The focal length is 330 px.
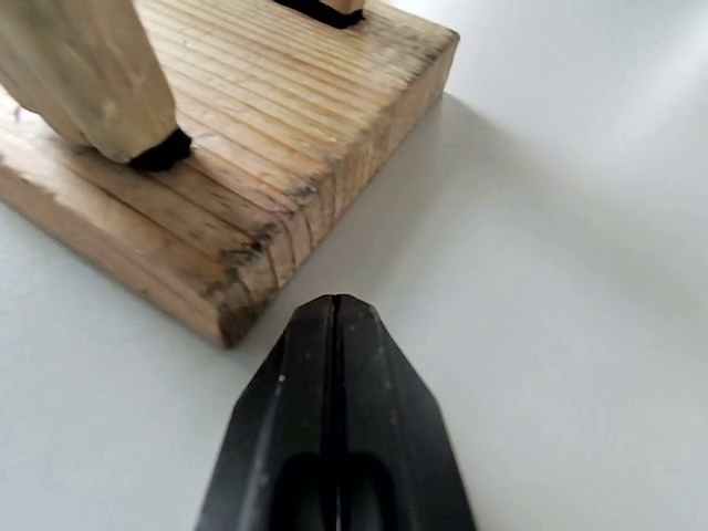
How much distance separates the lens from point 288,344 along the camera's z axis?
2.81 inches

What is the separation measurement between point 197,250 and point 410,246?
0.07 meters

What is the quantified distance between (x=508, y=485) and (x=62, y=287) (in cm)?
13.1

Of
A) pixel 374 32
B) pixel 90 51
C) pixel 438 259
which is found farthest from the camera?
pixel 374 32

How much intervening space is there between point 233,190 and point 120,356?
54 mm

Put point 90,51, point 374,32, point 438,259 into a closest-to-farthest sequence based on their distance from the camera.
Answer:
point 90,51 < point 438,259 < point 374,32

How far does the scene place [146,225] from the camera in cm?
8.2

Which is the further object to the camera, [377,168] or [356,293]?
[377,168]

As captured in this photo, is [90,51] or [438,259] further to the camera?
[438,259]

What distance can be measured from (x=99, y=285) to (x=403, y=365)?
3.55 inches

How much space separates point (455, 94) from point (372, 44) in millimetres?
43

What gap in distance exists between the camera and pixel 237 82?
0.371 ft

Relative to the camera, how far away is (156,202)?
8.5cm

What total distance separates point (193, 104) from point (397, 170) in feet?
0.24

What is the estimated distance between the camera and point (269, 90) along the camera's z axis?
0.11 meters

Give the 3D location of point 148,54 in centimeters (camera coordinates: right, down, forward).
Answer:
(-4.4, -5.2, 7.5)

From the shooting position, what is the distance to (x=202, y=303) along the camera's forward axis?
0.08 meters

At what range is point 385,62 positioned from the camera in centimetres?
12.6

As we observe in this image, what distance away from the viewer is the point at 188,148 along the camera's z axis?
0.09 m

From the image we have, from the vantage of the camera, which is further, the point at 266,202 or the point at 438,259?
the point at 438,259

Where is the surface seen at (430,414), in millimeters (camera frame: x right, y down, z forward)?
(16, 23, 61)

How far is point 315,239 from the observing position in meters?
0.11

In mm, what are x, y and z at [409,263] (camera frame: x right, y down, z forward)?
(21, -7, 109)
